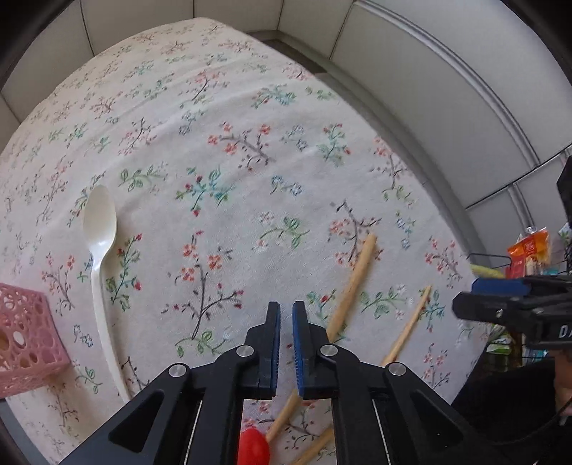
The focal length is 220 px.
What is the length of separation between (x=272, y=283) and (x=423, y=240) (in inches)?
5.70

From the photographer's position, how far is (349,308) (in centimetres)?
15.1

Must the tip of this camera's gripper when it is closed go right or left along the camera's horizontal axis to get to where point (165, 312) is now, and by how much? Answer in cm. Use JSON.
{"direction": "left", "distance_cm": 8.0}

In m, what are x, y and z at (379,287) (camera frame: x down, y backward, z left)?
(0.028, -0.159, -0.072)

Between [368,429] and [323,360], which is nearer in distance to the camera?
[368,429]

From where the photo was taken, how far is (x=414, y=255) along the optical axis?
17.2cm

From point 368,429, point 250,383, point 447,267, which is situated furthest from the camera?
point 447,267

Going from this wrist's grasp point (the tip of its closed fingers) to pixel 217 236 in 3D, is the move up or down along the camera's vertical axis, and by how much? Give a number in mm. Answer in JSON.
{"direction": "up", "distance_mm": 45}

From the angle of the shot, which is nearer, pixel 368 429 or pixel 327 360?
pixel 368 429

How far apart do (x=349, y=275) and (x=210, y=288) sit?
98 mm

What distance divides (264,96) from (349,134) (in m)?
0.093

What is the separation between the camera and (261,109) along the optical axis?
0.578 feet

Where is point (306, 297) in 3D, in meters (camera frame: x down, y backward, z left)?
(0.031, -0.147, -0.013)

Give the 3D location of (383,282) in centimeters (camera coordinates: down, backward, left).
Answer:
(2.4, -16.1, -7.5)

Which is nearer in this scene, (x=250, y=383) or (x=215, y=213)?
(x=250, y=383)

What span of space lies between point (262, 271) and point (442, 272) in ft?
0.554

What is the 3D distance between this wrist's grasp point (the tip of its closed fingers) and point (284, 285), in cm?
1.9

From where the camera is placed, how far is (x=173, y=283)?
13.1 centimetres

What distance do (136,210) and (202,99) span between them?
5.11 inches

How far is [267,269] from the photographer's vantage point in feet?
0.478

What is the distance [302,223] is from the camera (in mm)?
158

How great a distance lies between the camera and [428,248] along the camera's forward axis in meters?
0.177

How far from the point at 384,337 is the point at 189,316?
14.3cm

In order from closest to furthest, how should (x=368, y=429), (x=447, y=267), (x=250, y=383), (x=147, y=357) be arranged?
(x=368, y=429), (x=250, y=383), (x=147, y=357), (x=447, y=267)

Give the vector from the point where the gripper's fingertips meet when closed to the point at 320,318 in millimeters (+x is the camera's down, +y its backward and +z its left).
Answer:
(12, -15, -23)

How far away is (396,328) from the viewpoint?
0.506 feet

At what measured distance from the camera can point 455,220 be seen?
2.003ft
